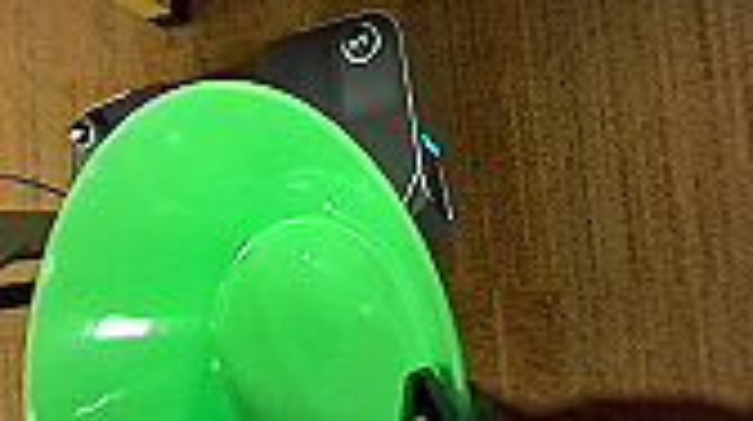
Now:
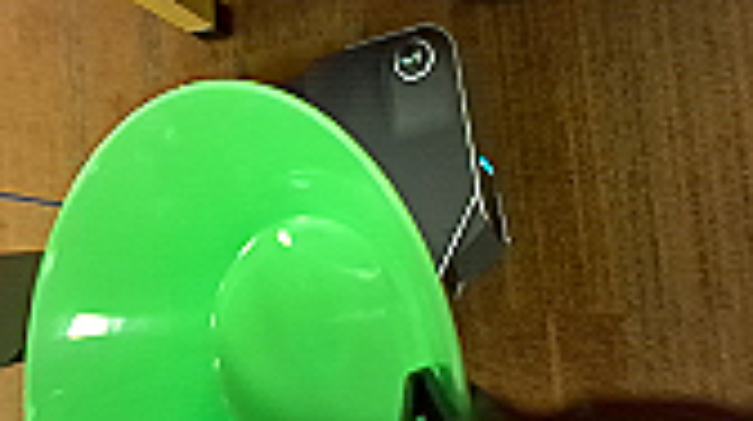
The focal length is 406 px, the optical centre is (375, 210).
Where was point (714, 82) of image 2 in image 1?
[641, 73]
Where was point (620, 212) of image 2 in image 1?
[559, 194]
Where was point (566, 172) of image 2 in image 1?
[510, 158]
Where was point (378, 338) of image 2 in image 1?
moved
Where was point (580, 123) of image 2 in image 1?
[522, 111]
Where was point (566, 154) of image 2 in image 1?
[510, 141]
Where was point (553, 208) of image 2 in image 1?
[498, 191]
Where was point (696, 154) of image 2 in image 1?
[625, 141]
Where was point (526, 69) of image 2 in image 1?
[474, 59]
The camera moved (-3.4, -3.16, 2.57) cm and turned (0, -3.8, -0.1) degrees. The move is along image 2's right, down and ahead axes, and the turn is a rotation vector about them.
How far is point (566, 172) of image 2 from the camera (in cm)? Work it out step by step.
Match in image 1: (510, 158)
Lens distortion: small
With the camera's turn undone = (510, 158) rotated by (0, 3.8, 0.1) degrees = (541, 157)
Disparity in x = 541 - 566 = -25 px
Pixels from centre = 541 - 375 = 166 px
Depth = (focal length * move right - pixels from centre * move ahead) / disparity = (406 * (-3.4) - 166 * 2.57) / (-25) = (-1380.4 - 426.62) / (-25) = -1807.02 / (-25) = 72.3 cm
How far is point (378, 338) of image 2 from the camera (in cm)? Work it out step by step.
Match in image 1: it moved, so can't triangulate
Depth by eye ≈ 16.0 cm
